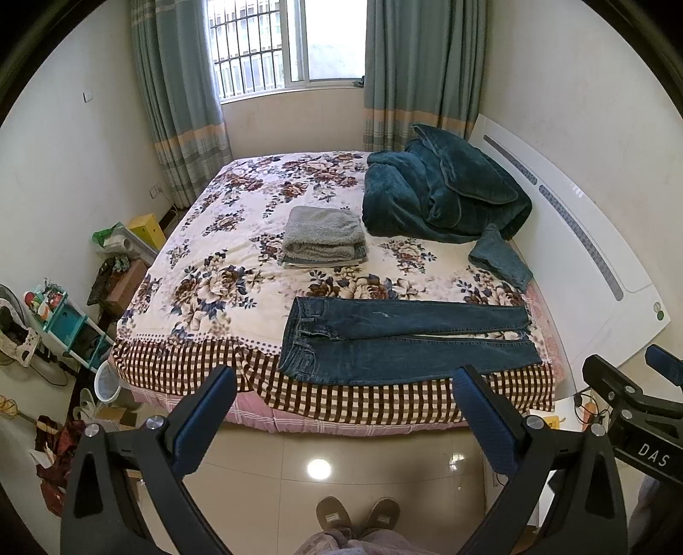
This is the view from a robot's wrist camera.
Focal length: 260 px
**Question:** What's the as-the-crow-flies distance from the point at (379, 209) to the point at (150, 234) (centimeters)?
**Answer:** 155.8 cm

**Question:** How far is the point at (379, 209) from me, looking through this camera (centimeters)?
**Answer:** 96.1 cm

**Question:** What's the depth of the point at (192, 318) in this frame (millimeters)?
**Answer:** 741 mm

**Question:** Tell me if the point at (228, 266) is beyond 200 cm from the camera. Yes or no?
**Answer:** No

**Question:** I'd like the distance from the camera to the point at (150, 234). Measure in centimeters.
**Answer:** 141.5 cm

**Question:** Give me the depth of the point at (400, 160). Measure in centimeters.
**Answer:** 104.9 cm

